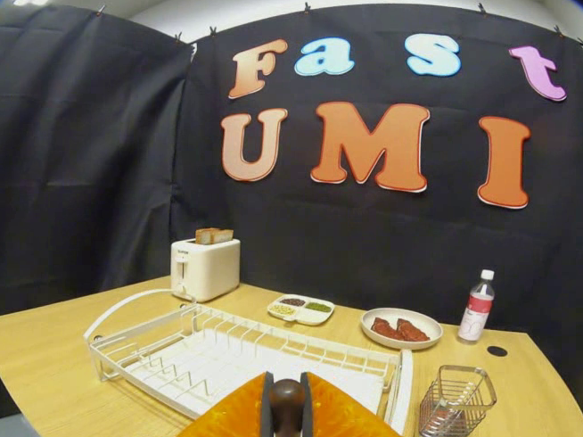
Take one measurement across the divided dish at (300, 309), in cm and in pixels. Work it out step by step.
True size ≈ 14.7 cm
Edge pixels: (271, 303), (330, 315)
Size in pixels = √((330 - 271)² + (315 - 303)²) = 60 px
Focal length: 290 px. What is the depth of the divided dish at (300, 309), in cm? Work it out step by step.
Distance = focal length × true size / size in pixels = 290 × 14.7 / 60 = 71.0 cm
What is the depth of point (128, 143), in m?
0.900
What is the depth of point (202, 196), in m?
1.047
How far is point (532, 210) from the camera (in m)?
0.566
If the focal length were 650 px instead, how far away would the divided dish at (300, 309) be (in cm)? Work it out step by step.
Distance = focal length × true size / size in pixels = 650 × 14.7 / 60 = 159.2 cm
